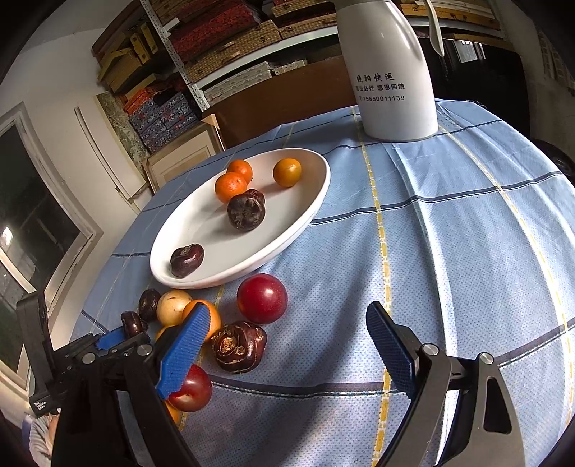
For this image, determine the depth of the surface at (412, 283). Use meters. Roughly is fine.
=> Roughly 0.14 meters.
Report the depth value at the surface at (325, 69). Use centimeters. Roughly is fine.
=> Looks like 81 centimeters.
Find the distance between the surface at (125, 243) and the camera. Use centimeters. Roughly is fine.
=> That's 45 centimeters.
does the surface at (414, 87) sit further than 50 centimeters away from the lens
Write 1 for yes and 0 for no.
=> 0
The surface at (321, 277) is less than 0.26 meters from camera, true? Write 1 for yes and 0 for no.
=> 1
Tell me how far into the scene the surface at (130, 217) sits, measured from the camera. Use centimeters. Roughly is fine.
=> Maybe 119 centimeters.
